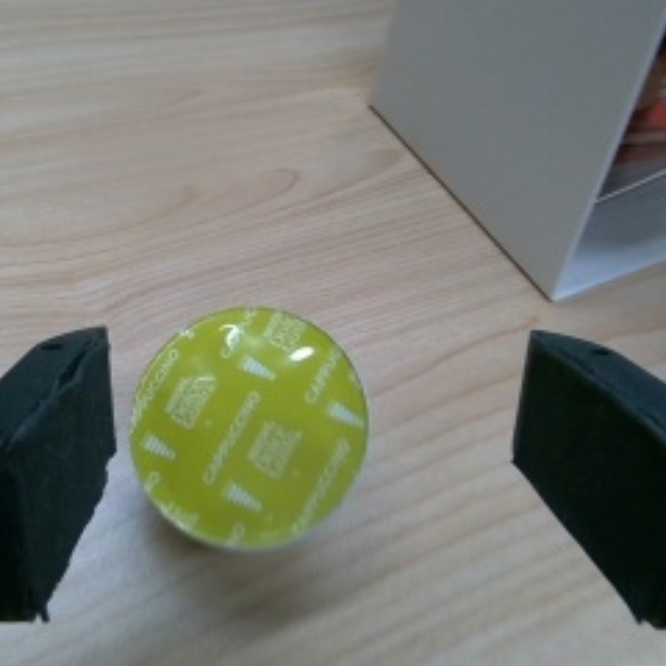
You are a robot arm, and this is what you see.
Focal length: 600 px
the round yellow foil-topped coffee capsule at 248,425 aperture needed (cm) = 5.0
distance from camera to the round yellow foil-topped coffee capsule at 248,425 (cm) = 12.3
